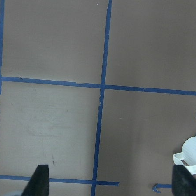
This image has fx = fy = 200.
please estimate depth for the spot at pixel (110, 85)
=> ~48.6cm
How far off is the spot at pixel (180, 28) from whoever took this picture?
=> ~48.3cm
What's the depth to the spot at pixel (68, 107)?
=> ~48.6cm
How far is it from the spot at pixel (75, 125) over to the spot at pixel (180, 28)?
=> ~33.9cm
